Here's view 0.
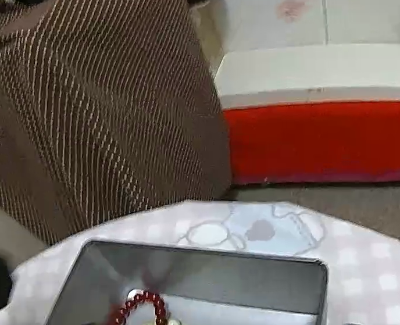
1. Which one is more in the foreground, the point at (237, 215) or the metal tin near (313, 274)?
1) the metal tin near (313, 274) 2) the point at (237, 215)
1)
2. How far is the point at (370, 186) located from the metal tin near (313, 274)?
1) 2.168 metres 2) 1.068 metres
2)
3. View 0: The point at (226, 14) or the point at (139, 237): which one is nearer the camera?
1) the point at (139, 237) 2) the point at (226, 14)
1)
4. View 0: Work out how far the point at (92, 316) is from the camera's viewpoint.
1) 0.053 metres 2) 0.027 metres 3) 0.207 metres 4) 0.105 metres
3)
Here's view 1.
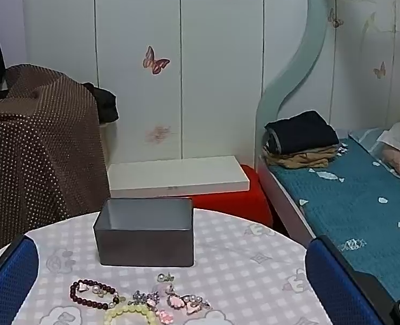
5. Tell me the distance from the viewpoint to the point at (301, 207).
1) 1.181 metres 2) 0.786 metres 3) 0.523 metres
1)
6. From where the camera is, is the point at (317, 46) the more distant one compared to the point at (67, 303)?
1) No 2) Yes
2)
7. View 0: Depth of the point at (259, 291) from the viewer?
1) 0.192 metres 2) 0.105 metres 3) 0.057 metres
1)
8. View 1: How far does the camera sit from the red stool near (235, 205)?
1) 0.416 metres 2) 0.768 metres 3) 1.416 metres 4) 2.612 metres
3)
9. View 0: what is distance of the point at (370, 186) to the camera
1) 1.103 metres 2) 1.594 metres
1)
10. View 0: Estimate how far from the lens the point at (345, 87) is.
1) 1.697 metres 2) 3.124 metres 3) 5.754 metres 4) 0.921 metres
4)
